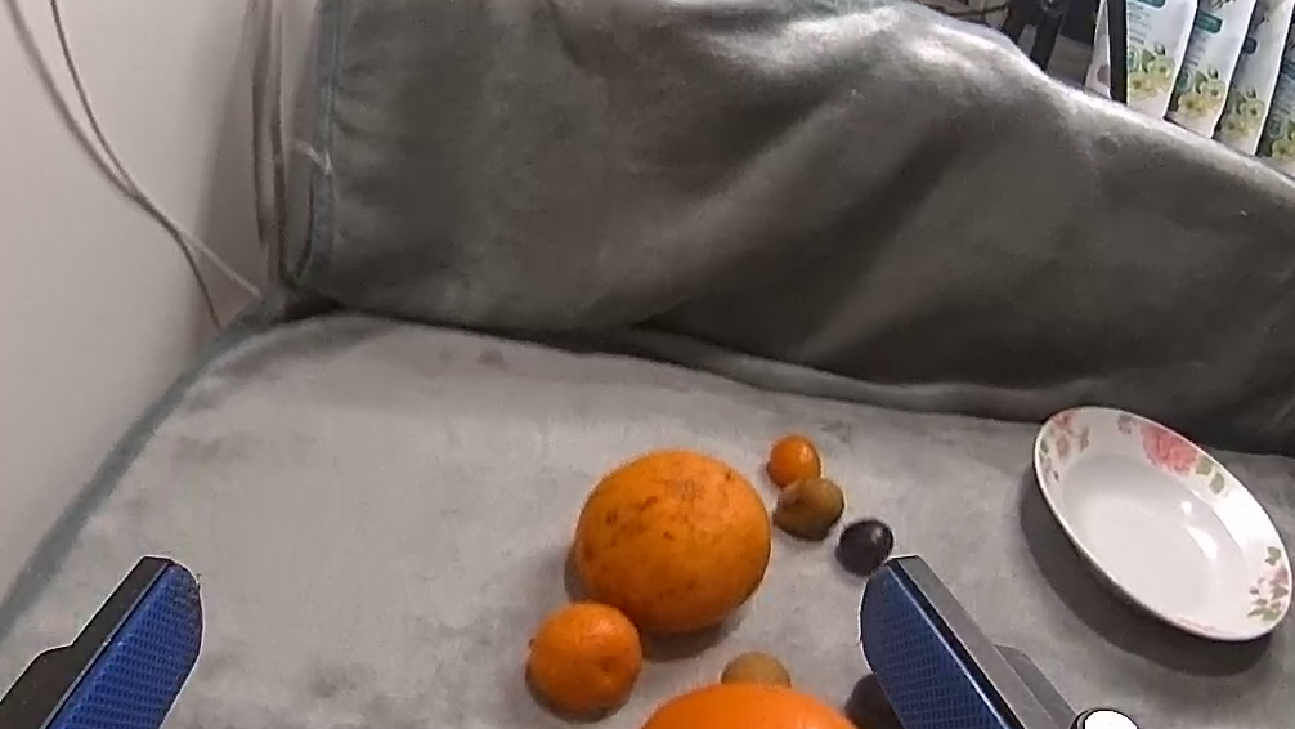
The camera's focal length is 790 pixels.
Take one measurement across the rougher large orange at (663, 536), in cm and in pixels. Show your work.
Real size: about 7.1 cm
Edges: (591, 492), (755, 592)
Apparent size = sqrt((755 - 591)^2 + (592 - 492)^2) = 192 px
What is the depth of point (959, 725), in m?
0.076
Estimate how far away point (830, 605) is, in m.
0.293
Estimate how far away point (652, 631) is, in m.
0.269
